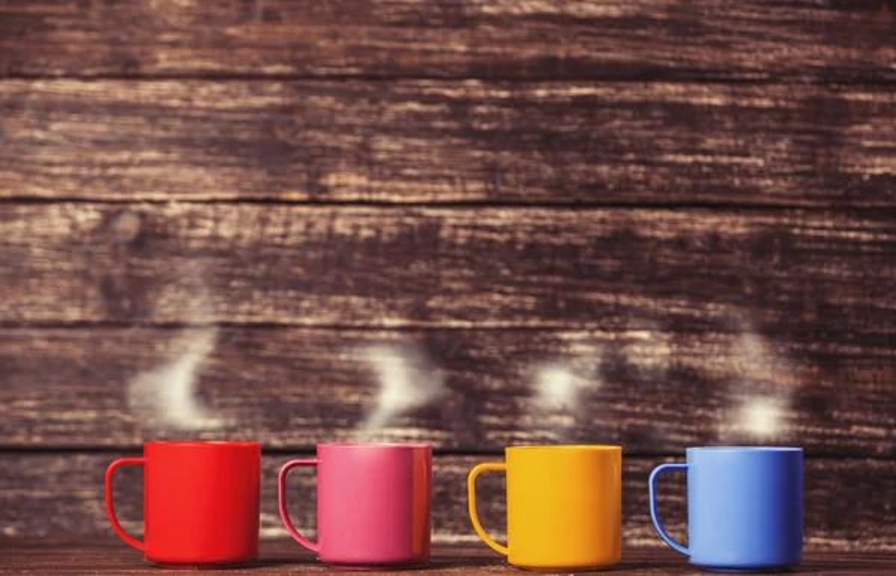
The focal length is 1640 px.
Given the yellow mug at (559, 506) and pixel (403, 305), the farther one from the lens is pixel (403, 305).
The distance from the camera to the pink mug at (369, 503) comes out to 1.19 meters.
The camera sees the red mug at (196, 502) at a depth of 1.21 meters.
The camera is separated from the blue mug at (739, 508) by 1.17 meters.
